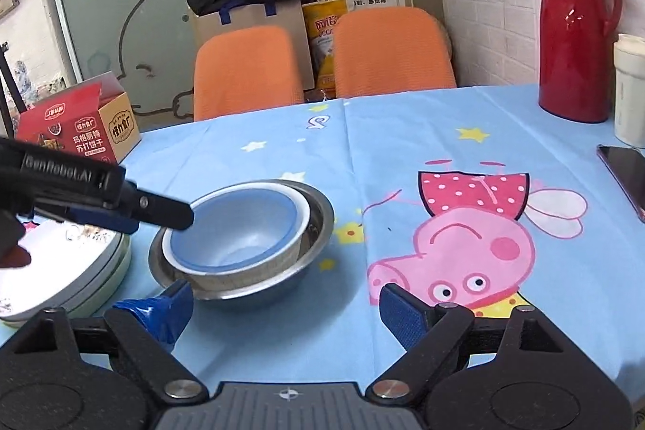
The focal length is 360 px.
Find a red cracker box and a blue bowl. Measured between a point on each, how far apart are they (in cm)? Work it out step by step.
Red cracker box: pixel (88, 119), depth ≈ 54.6 cm
Blue bowl: pixel (243, 226), depth ≈ 30.0 cm
Offset in the image plane ≈ 36.0 cm
Depth offset = 54.6 - 30.0 = 24.6 cm
Distance = √(offset in the image plane² + depth offset²) = √(36.0² + 24.6²) = 43.6 cm
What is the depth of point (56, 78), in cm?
168.6
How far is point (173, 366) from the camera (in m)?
0.063
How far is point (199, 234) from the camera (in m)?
0.287
